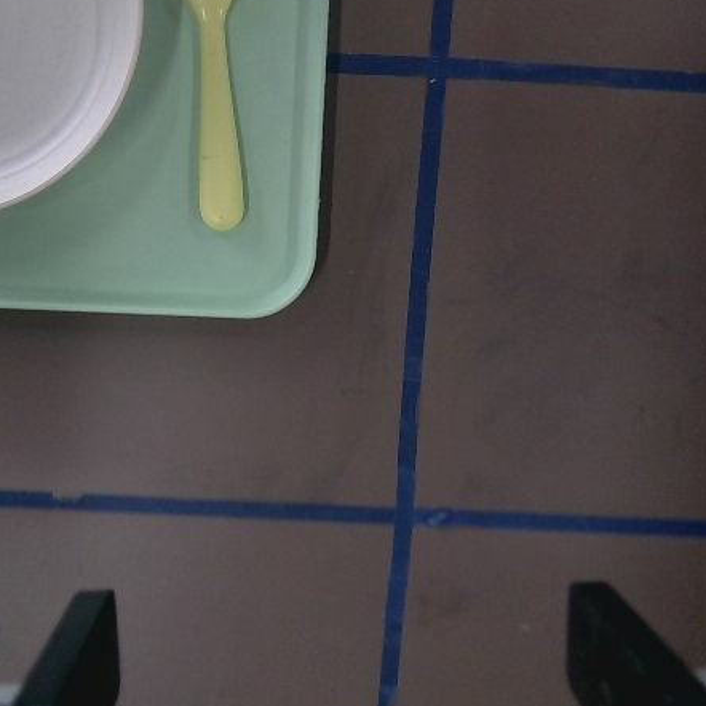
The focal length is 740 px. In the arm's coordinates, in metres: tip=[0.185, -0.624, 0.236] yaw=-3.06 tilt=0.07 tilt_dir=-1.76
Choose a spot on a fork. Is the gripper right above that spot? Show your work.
Fork: at (216, 95)
Where the gripper would land: (302, 428)
Offset right in the picture ~ -0.039 m
Offset up in the picture ~ 0.171 m
Picture right, in the arm's axes = (cos(yaw), sin(yaw)) = (cos(-3.06), sin(-3.06)) = (-0.997, -0.082)
Picture up, in the arm's axes = (-sin(yaw), cos(yaw)) = (0.082, -0.997)
Move = offset right * picture right + offset up * picture up = -0.039 * (-0.997, -0.082) + 0.171 * (0.082, -0.997) = (0.053, -0.167) m
Target = tip + move = (0.185, -0.624) + (0.053, -0.167) = (0.238, -0.791) m
Distance to move = sqrt(0.053**2 + (-0.167)**2) = 0.175 m
Lined up (within 0.02 m)? 0.175 >= 0.02, so no
